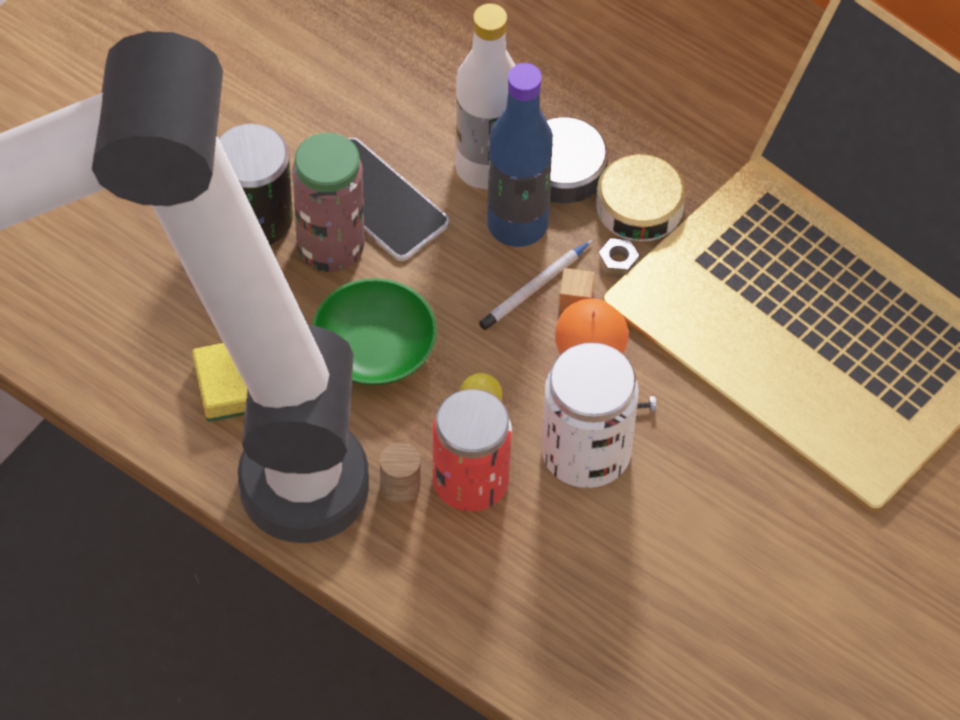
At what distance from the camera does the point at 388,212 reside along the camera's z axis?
2888mm

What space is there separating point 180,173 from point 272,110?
73.6 centimetres

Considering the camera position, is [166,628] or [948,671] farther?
[166,628]

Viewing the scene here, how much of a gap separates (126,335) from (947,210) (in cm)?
78.7

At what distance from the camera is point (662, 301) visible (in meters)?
2.834

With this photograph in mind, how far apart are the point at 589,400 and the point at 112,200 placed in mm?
560

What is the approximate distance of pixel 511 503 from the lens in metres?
2.728

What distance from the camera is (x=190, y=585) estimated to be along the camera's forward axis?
3515mm

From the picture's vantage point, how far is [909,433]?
2761 mm

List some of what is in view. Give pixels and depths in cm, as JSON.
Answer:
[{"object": "jar", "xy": [471, 450], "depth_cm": 263.0}, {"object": "can", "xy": [576, 160], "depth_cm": 289.2}]

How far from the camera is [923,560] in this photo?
2.703m

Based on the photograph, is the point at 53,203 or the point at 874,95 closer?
the point at 53,203

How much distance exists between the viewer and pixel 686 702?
8.608ft

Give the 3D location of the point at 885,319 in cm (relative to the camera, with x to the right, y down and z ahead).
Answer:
(38.6, -3.9, 282.8)

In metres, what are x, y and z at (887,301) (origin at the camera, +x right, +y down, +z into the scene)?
(0.389, -0.056, 2.837)

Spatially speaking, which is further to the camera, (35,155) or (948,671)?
(948,671)

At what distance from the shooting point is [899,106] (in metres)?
2.816

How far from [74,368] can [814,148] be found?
0.742 meters
